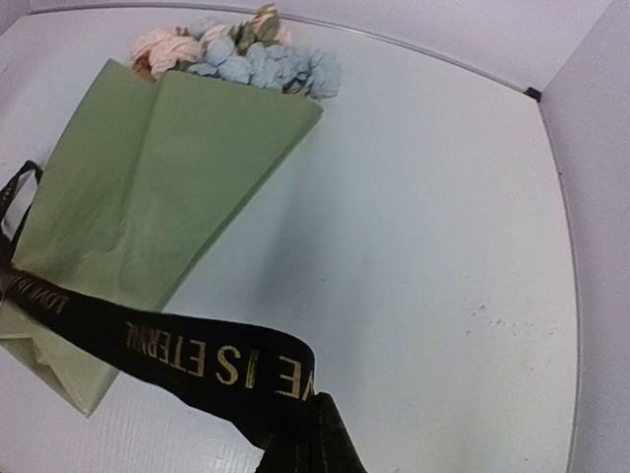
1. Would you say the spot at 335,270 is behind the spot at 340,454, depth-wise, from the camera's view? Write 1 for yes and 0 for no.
1
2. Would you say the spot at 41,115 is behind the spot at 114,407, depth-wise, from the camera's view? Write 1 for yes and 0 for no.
1
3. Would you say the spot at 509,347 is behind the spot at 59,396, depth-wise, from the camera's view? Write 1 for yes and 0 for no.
1
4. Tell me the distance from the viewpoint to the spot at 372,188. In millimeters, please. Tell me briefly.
Maybe 357 mm.
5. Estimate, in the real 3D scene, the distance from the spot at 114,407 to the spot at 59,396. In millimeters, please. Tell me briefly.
Around 61 mm.
